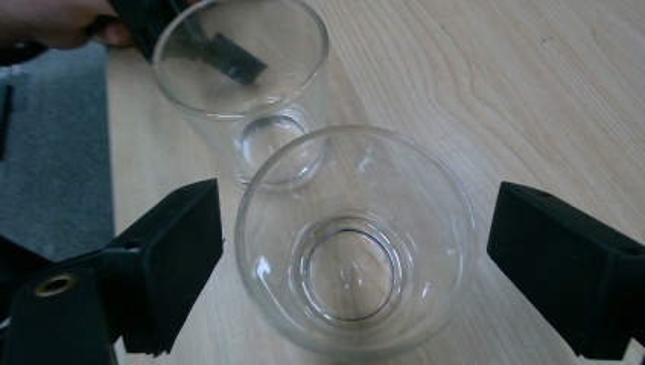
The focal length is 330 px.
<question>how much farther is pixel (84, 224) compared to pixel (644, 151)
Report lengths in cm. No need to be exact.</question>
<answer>roughly 70 centimetres</answer>
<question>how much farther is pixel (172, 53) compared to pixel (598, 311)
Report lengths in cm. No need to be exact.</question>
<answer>roughly 8 centimetres</answer>
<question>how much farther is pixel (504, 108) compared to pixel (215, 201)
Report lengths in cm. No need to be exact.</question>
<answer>roughly 13 centimetres</answer>
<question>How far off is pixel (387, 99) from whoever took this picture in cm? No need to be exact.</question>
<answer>roughly 23 centimetres</answer>
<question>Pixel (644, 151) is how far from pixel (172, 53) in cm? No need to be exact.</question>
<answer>roughly 27 centimetres</answer>
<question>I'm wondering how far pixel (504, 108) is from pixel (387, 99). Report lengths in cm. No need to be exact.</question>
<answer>roughly 8 centimetres</answer>
